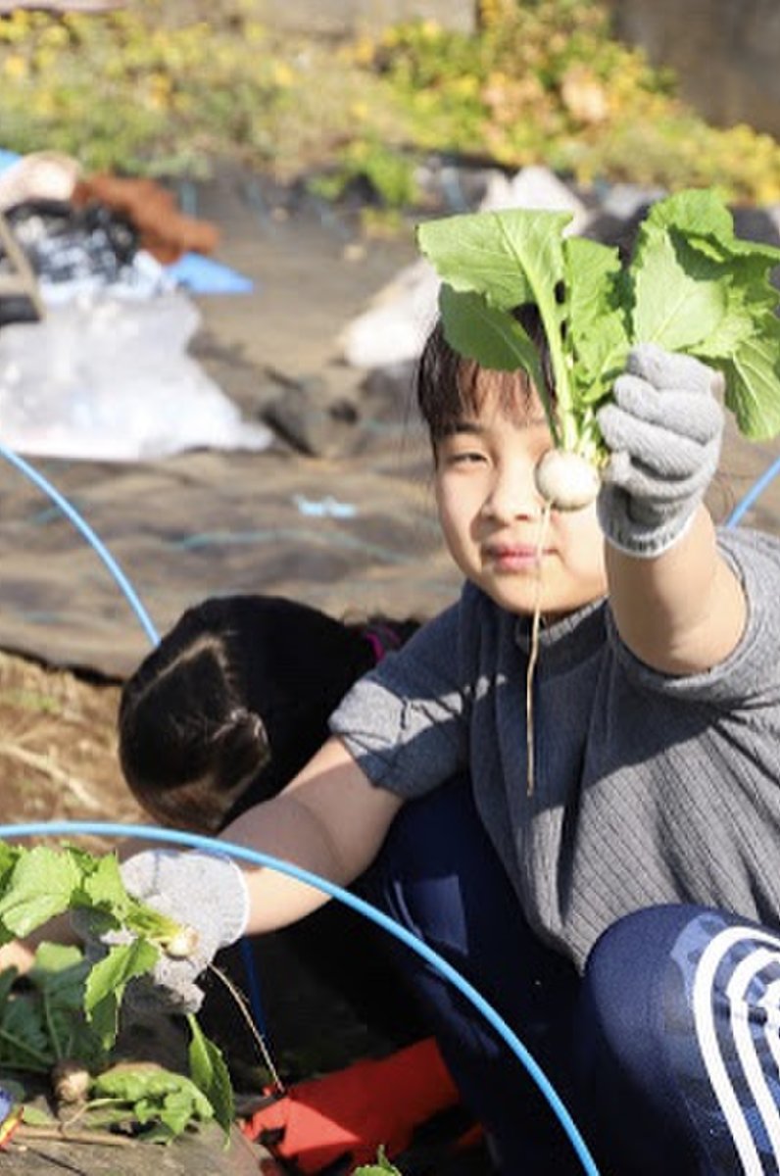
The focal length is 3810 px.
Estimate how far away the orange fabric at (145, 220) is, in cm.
898.1
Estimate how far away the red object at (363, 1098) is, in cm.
405.6
